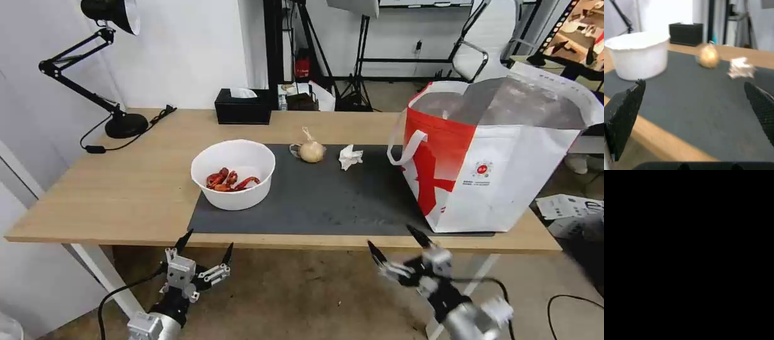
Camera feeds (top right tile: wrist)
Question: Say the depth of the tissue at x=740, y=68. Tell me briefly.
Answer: Its depth is about 41.9 centimeters.

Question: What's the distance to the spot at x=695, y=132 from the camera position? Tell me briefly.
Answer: 24.7 centimeters.

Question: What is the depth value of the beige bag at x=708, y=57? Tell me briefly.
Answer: 45.9 centimeters from the camera.

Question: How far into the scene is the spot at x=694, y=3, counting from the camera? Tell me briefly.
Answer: I'd say 80.8 centimeters.

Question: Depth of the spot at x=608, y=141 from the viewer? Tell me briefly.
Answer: It's about 7.3 centimeters away.

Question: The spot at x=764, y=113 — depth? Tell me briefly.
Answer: 9.1 centimeters from the camera.

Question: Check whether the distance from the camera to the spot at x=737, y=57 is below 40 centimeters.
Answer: Nope

